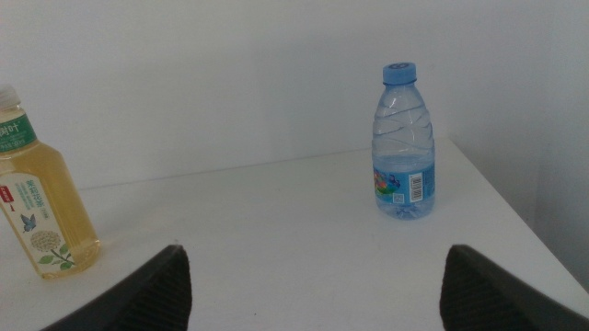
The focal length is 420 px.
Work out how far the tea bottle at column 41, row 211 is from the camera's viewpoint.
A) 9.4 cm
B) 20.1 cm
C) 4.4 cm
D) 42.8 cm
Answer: D)
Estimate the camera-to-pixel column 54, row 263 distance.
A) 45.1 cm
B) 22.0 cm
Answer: A)
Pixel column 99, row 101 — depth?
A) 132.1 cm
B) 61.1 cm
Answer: B)
